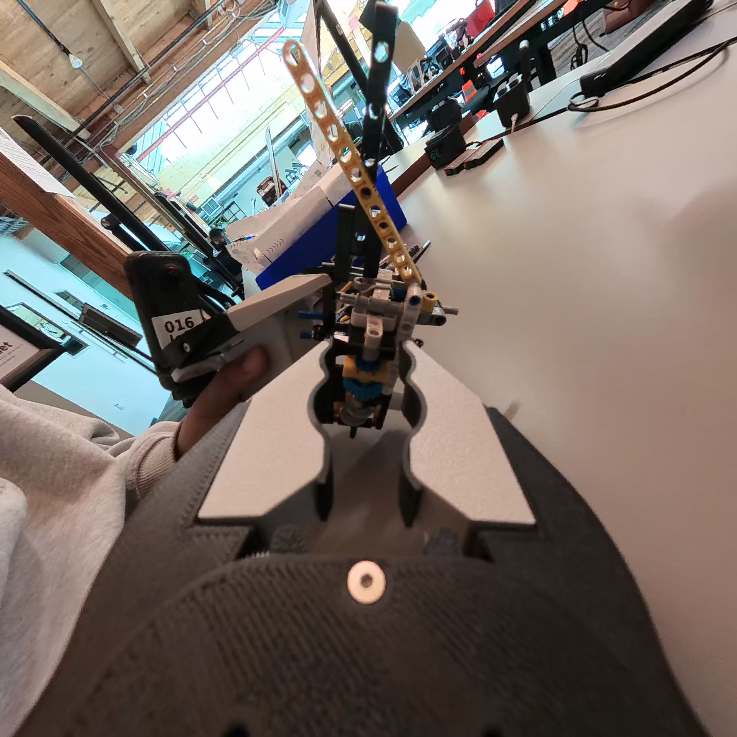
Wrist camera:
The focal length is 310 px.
From this vantage point, how far off is the point at x=70, y=9? Tell me briefly.
Answer:
Roughly 3.197 m.
quick check: the point at x=531, y=298 or the point at x=394, y=402 closer to cam? Tell me briefly.
Answer:
That would be the point at x=394, y=402.
Report the depth value at the point at x=370, y=109. Tell me briefly.
Answer:
That's 0.112 m.
what is distance of the point at x=72, y=603 to the camera
Tell me briefly.
Answer:
It's 0.152 m away.
distance from camera to the point at x=273, y=210? Tell me briefly.
Answer:
About 0.528 m.
How far is the point at x=666, y=533 from where the picture was taken? Tell me briefly.
Answer:
Somewhere near 0.111 m.
